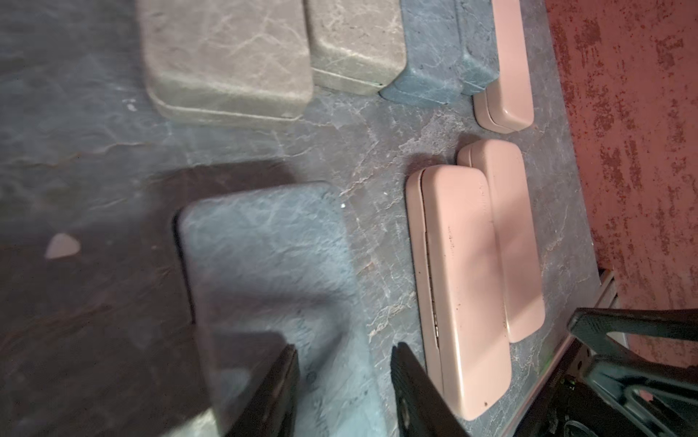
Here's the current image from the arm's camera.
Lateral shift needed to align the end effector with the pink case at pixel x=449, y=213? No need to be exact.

7 centimetres to the right

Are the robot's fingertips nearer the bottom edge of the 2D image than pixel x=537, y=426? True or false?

false

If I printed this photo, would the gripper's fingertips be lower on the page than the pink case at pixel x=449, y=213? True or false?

true

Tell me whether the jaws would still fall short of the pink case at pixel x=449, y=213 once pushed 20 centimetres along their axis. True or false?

false

